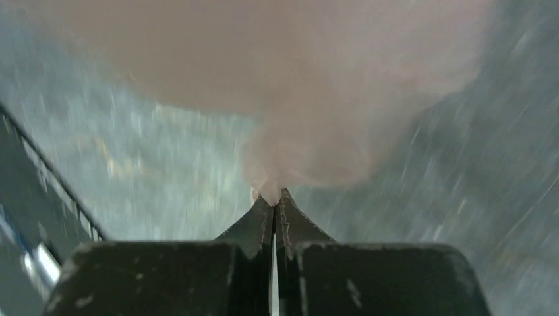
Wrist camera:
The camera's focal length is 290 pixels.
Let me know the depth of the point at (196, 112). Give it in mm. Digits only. 238
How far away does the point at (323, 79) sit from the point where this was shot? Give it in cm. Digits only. 21.5
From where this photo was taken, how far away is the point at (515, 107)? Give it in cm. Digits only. 19.3
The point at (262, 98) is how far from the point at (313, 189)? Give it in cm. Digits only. 8.1
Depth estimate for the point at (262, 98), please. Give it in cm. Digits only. 22.4
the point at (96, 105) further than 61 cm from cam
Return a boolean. false
